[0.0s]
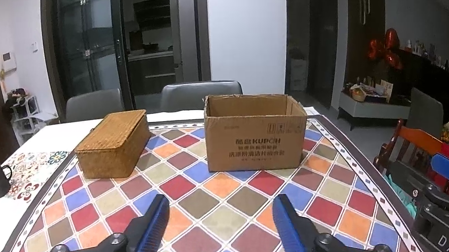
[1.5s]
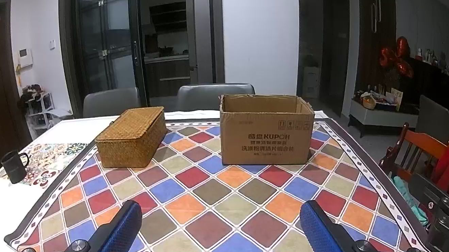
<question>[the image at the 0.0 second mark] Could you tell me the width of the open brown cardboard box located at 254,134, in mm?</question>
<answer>229 millimeters</answer>
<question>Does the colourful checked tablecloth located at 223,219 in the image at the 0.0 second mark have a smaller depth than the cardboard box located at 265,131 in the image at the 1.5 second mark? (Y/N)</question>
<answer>Y</answer>
